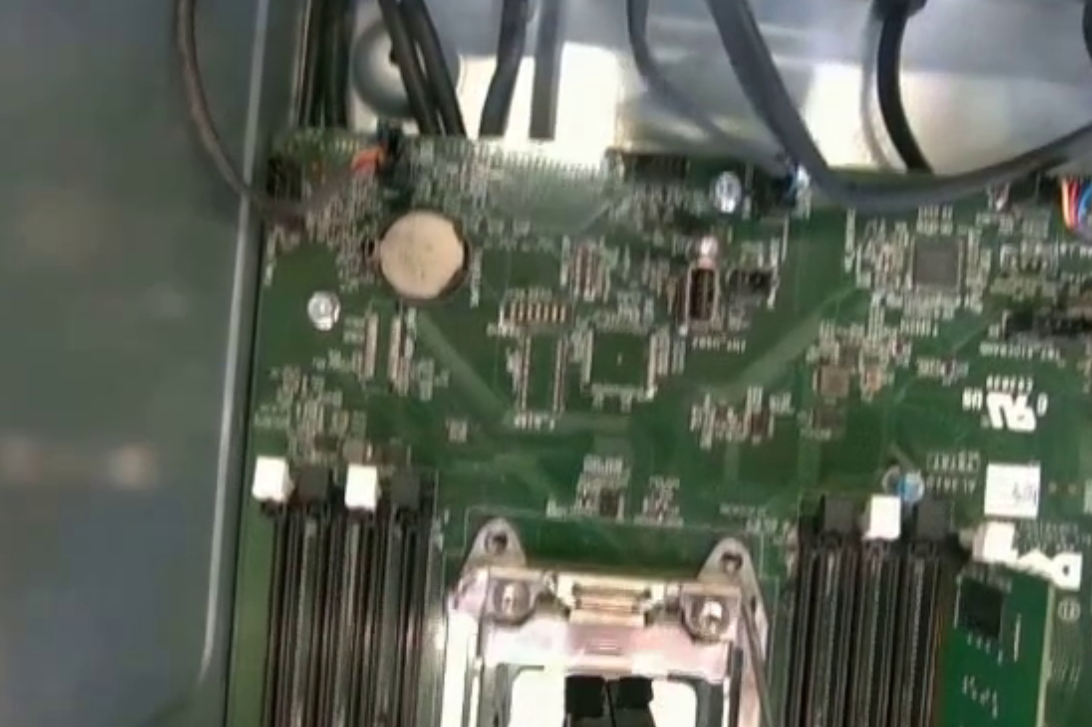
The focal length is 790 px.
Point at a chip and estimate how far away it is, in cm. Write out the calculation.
Pixel: (937, 255)
Endpoints: (935, 238), (935, 287)
Size in the image = 287 - 238 = 49 px
Actual size ≈ 1.2 cm
Depth = focal length * actual size / size in the image = 790 * 1.2 / 49 = 19.3 cm
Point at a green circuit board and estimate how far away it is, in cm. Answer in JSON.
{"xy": [668, 353], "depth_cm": 18.9}
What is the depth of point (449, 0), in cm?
20.8
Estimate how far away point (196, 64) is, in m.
0.152
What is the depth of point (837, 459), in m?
0.189
